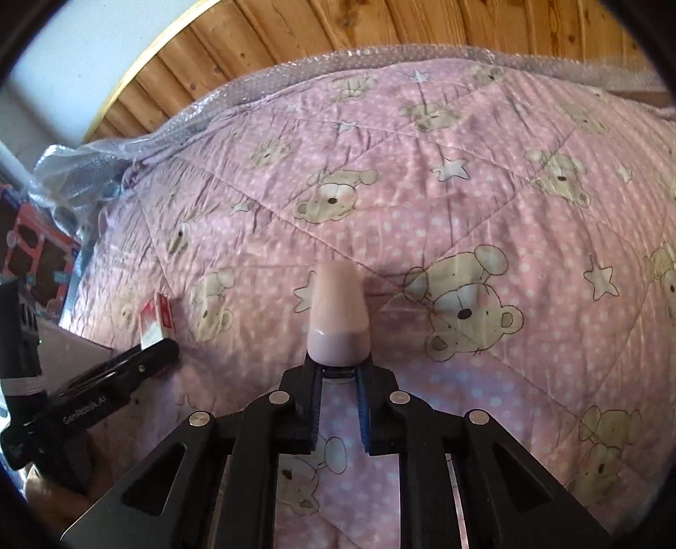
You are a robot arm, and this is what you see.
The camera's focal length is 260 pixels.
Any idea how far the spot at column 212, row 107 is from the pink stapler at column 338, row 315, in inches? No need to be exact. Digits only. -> 18
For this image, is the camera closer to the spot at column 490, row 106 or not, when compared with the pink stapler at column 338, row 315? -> nope
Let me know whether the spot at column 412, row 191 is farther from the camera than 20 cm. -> nope
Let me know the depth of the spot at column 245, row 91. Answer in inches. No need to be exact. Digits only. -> 13
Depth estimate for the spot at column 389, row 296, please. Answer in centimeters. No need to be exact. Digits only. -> 14
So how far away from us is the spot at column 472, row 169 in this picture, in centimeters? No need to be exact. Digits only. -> 15
